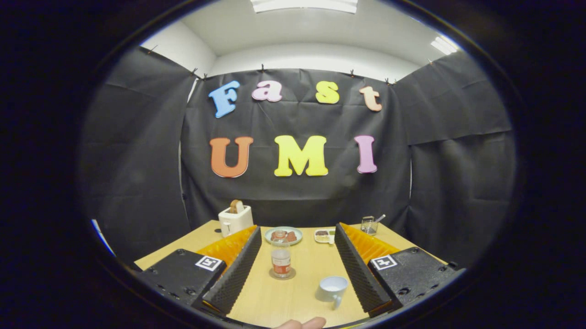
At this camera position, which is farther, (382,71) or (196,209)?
(382,71)

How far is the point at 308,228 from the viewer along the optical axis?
84.7 cm

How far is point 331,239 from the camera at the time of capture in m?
0.66

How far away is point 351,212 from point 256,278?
0.78 metres

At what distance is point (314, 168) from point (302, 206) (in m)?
0.28

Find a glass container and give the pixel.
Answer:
(368, 225)

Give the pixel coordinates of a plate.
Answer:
(284, 236)

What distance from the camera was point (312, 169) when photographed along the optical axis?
94.8cm

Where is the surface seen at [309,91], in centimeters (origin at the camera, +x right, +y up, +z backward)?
(9.3, 68.5, -99.0)

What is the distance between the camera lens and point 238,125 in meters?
0.95

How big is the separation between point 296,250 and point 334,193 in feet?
1.63

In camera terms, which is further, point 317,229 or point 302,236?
point 317,229

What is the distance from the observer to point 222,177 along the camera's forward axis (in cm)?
91.4

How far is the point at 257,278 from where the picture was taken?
14.01 inches

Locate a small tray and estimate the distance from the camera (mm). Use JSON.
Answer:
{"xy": [324, 236], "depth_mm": 704}

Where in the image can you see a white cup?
[333, 290]

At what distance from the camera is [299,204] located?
0.92 metres

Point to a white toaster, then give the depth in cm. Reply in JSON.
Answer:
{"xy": [235, 219], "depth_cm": 62.5}

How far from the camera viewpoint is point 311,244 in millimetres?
632

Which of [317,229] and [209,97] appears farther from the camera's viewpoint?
[209,97]

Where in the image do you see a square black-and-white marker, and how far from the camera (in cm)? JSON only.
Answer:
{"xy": [208, 262], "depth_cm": 6.0}

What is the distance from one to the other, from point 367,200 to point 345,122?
0.66 m

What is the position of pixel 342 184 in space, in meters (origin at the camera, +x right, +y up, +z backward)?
(0.291, -0.109, -0.943)
